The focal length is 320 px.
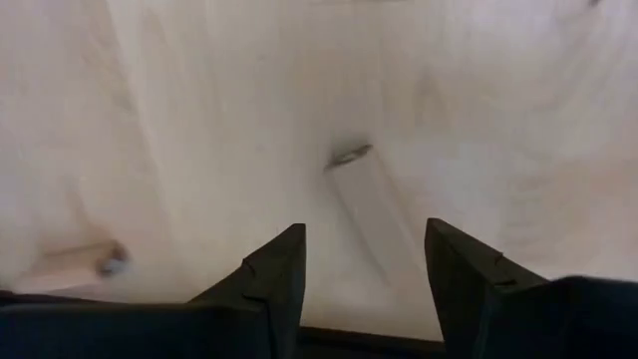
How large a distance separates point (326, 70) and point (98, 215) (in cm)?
17.3

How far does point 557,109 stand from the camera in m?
0.13

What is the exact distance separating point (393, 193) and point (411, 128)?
35mm

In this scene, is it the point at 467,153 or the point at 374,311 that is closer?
the point at 467,153

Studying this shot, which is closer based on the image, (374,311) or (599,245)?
(599,245)

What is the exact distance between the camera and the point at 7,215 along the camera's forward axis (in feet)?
0.72

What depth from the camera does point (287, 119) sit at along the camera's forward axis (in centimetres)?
15.5

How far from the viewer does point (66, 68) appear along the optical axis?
16.3 centimetres

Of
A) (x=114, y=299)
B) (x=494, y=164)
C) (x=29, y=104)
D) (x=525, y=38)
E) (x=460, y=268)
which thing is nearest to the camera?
(x=460, y=268)

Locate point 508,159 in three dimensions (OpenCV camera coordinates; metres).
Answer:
(0.085, -0.010, 0.145)

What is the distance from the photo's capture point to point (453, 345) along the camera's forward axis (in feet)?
0.27

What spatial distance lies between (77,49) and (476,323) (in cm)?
20.1

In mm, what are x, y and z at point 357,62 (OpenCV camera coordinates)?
(16, -51, 138)

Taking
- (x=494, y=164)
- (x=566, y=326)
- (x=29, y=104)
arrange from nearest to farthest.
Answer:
(x=566, y=326)
(x=494, y=164)
(x=29, y=104)

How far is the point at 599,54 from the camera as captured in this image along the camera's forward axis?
122 mm

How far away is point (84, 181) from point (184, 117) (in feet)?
0.29

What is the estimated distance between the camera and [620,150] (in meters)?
0.14

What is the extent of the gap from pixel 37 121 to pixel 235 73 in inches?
4.96

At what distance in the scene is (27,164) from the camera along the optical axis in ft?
0.64

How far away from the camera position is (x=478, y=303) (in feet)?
0.22

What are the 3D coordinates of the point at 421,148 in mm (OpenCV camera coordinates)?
(46, -15, 149)
